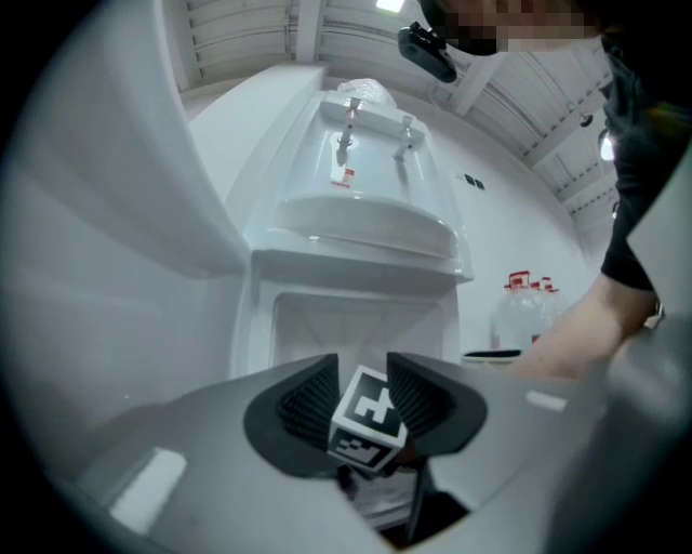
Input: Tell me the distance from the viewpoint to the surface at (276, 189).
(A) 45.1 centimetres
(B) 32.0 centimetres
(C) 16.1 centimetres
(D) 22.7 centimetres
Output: C
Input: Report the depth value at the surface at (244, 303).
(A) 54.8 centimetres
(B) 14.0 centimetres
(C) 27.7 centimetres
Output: B
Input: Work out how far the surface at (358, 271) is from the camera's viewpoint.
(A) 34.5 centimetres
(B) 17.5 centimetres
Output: B
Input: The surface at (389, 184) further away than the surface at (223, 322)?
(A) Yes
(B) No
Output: A
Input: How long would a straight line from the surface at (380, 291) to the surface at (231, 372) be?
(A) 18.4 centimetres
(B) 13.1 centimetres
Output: A
